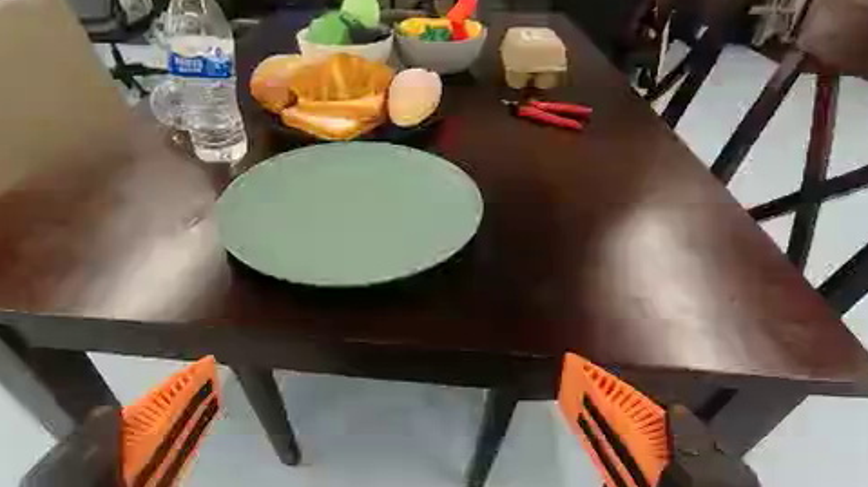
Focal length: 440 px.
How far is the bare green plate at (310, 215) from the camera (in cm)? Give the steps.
Real size ~ 24.4 cm
Opposite edges: (216, 215), (481, 215)
Size in pixels = 481 - 216 = 265 px
Depth = focal length * real size / size in pixels = 440 * 24.4 / 265 = 40.5 cm
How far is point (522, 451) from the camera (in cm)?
96.1
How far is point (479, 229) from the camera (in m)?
0.415
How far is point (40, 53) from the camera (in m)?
0.733
